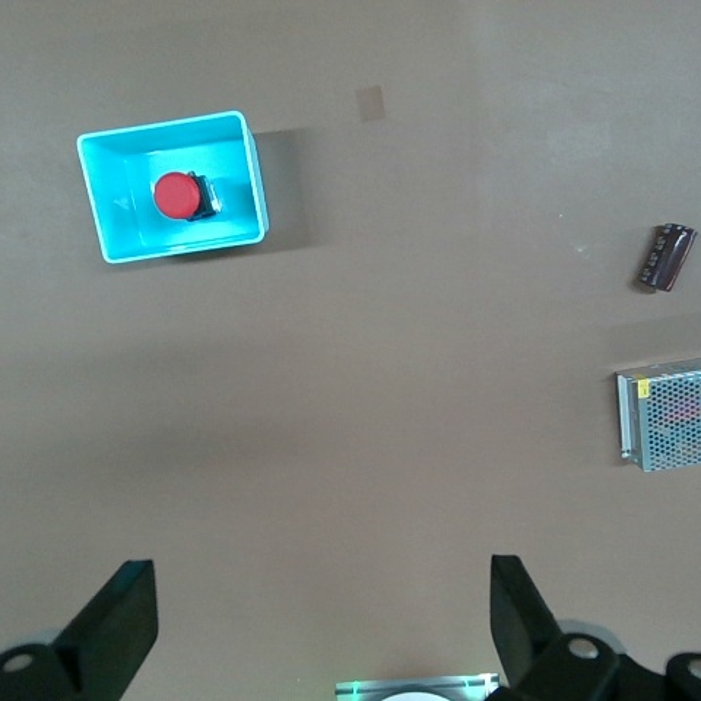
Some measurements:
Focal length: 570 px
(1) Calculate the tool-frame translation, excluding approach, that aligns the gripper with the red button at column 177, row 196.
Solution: Left 146 mm, then up 169 mm
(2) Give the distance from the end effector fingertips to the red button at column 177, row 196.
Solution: Approx. 395 mm
